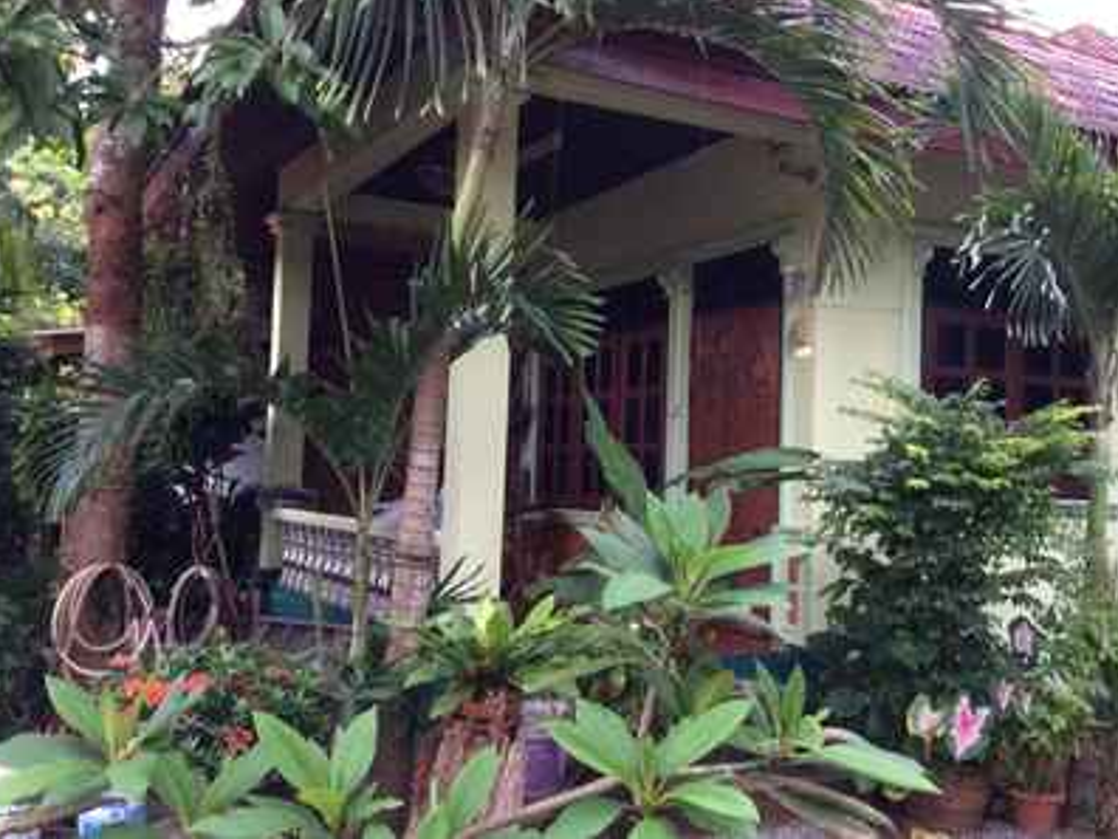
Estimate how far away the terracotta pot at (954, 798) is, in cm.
443.8
